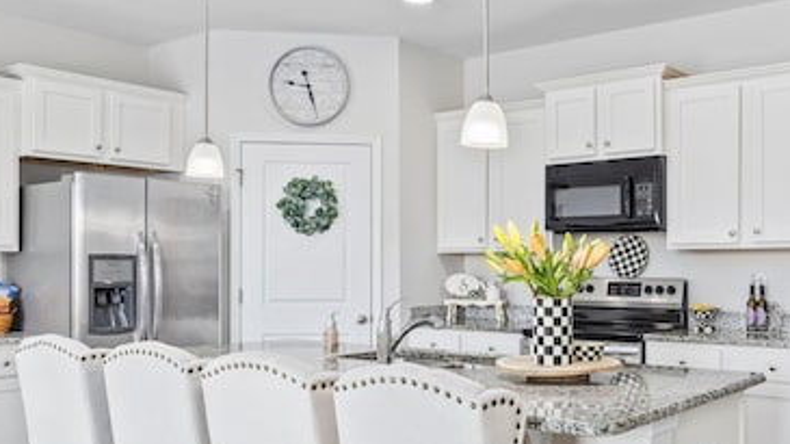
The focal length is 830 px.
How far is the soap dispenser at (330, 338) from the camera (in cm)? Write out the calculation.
Endpoints: (330, 314), (331, 357)
True span ≈ 16.7 cm
Span in the image = √((331 - 330)² + (357 - 314)²) = 43 px
Depth = focal length × true span / span in the image = 830 × 16.7 / 43 = 322.3 cm
